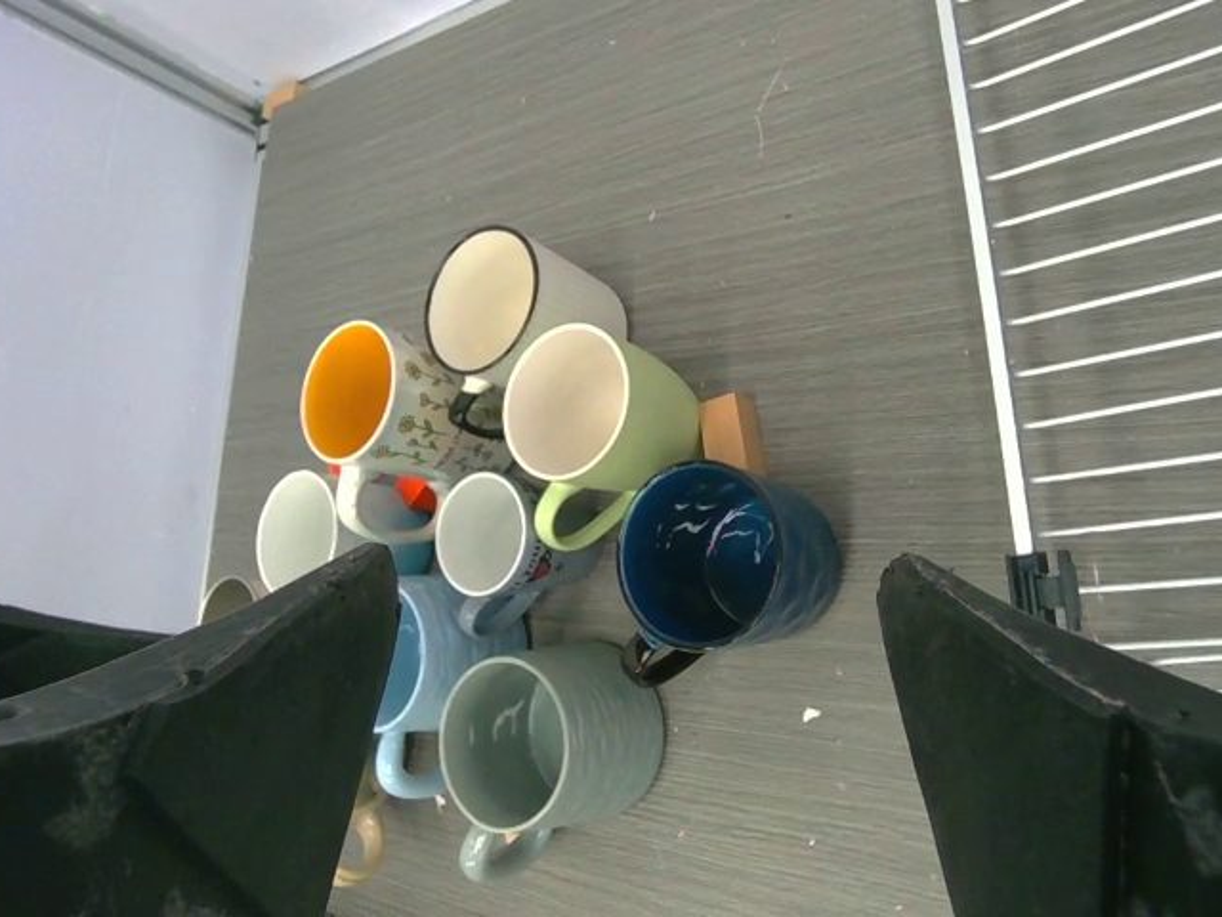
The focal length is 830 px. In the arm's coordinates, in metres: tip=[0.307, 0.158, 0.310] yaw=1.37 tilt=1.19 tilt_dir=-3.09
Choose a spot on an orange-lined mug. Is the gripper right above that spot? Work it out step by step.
Orange-lined mug: pixel (365, 392)
Spot straight below the gripper: (982, 631)
Error right in the picture ≈ -0.327 m
Error up in the picture ≈ 0.151 m
Picture right, in the arm's axes = (cos(yaw), sin(yaw)) = (cos(1.37), sin(1.37)) = (0.199, 0.980)
Picture up, in the arm's axes = (-sin(yaw), cos(yaw)) = (-0.980, 0.199)
Move = error right × picture right + error up × picture up = -0.327 × (0.199, 0.980) + 0.151 × (-0.980, 0.199) = (-0.213, -0.290) m
Target = tip + move = (0.307, 0.158) + (-0.213, -0.290) = (0.094, -0.132) m
Distance to move = √((-0.213)² + (-0.290)²) = 0.360 m
Lined up (within 0.02 m)? 0.360 ≥ 0.02, so no
